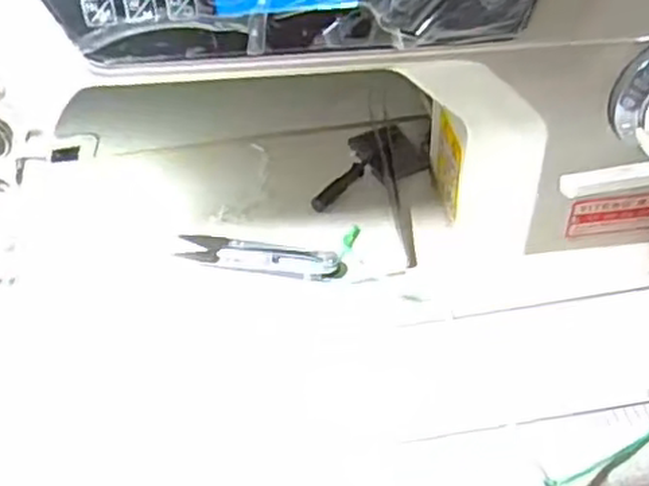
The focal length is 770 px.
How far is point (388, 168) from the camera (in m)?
0.465
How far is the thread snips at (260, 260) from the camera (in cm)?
43.4
